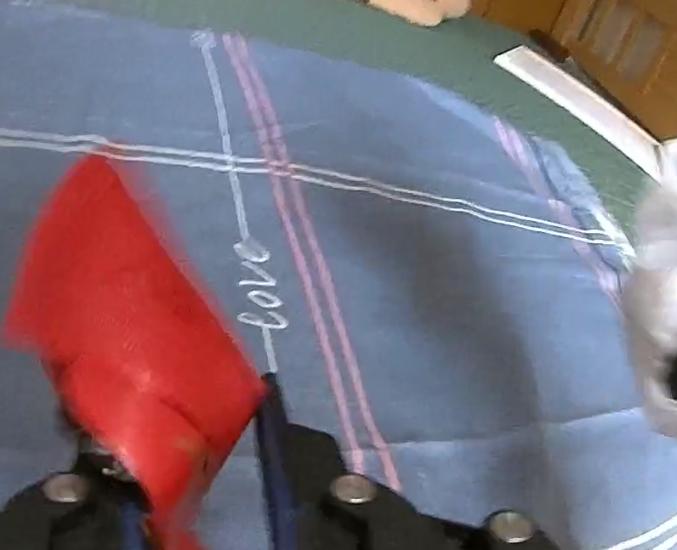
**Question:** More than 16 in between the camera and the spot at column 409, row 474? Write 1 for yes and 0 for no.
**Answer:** 0

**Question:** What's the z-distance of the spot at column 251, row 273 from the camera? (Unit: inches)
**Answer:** That's 11.5 in.

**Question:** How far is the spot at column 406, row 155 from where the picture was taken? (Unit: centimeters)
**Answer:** The spot at column 406, row 155 sits about 48.0 cm away.

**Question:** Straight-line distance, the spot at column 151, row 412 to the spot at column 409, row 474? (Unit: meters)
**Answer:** About 0.186 m apart.

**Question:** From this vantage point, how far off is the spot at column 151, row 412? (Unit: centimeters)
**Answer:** The camera is 8.2 cm from the spot at column 151, row 412.

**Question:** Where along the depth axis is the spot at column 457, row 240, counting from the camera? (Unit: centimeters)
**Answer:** The camera is 40.9 cm from the spot at column 457, row 240.

